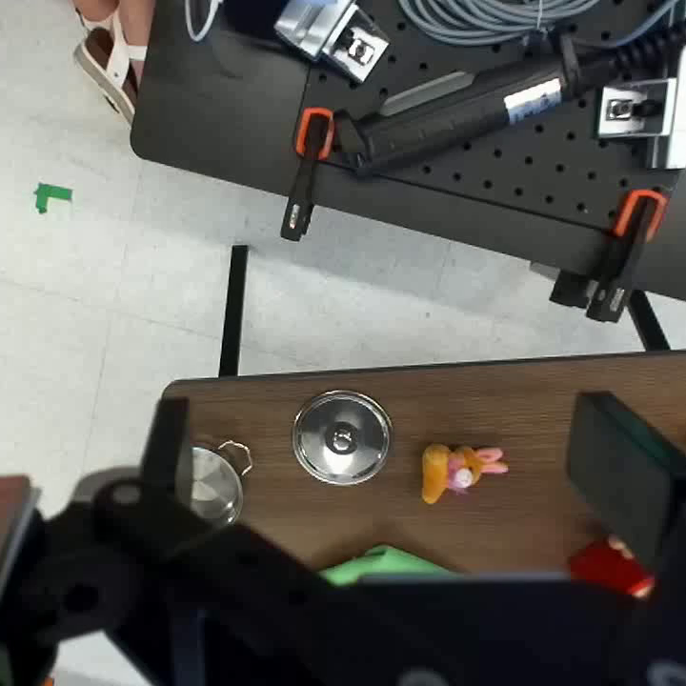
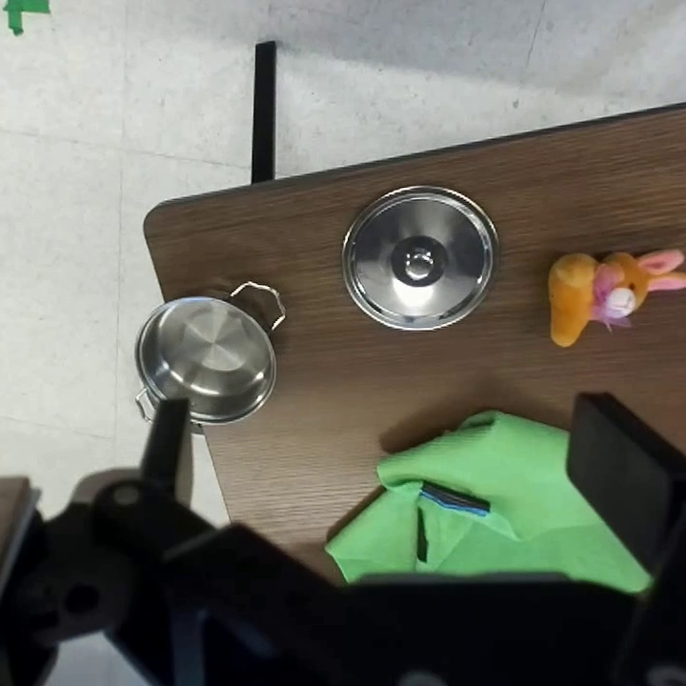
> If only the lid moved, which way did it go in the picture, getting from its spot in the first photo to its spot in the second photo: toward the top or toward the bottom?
Toward the top
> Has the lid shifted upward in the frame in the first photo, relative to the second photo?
No
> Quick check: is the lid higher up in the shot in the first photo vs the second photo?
No
